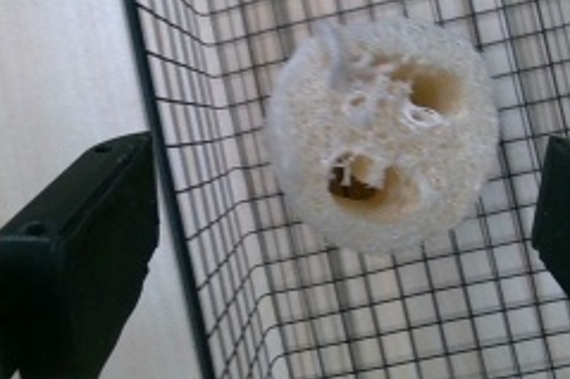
depth of the loofah sponge located at (382, 108) ... 13 centimetres
width across the loofah sponge located at (382, 108) ... 6 centimetres
